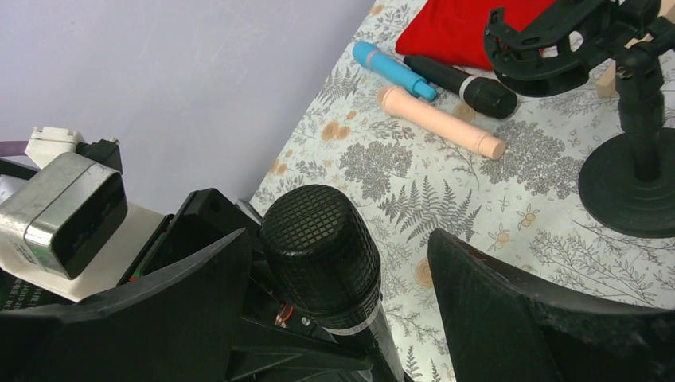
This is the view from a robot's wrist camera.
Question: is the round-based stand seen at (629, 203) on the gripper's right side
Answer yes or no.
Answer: Yes.

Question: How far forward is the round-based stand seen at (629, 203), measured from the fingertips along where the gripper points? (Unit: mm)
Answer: Approximately 115 millimeters.

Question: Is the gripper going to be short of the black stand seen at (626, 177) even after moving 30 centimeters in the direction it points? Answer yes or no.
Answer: No.

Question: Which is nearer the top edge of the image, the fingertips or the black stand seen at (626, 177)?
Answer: The black stand seen at (626, 177).

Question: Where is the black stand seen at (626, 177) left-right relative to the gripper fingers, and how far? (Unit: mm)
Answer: 272 millimeters right.

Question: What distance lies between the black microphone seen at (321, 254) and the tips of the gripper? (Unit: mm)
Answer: Approximately 32 millimeters.

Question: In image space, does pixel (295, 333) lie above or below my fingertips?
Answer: Below.

